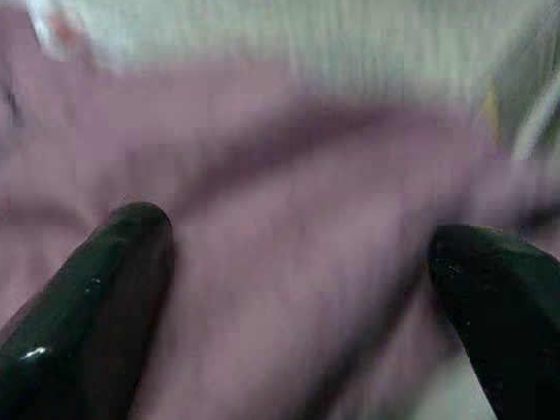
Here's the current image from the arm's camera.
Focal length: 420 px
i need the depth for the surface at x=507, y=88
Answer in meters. ~0.31 m
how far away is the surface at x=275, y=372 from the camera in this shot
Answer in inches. ~3 in
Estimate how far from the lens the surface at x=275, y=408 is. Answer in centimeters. ~7 cm
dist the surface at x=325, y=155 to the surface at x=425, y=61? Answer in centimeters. ~24 cm
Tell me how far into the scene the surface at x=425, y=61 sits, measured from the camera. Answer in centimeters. ~31 cm
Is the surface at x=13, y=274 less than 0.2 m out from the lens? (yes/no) yes
